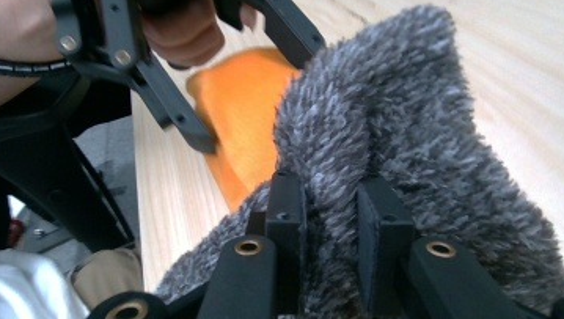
Prompt: Compute the depth of the spot at (542,134) in camera coordinates. (in centimeters)
Response: 21.1cm

Prompt: Please give distance of the spot at (109,120) from the spot at (505,260). (in centimeters)
Response: 146.6cm

Prompt: I need the actual distance from the spot at (413,164) to the spot at (247,98), not the on-screen one. (in centimeters)
Response: 6.5cm

Prompt: farther from camera: the spot at (505,260) than the spot at (247,98)? Return a boolean.
Response: false

Prompt: The spot at (109,120) is how far from the camera in centimeters?
Response: 134.6cm

Prompt: Is it the case that the spot at (417,121) is closer to the camera than the spot at (523,5)? Return a boolean.
Response: true

Prompt: Find the distance between the spot at (413,164) and the camera. (in centimeters)
Response: 8.6cm

Prompt: Determine the distance from the spot at (417,121) to the spot at (523,5). (in centimeters)
Response: 31.4cm

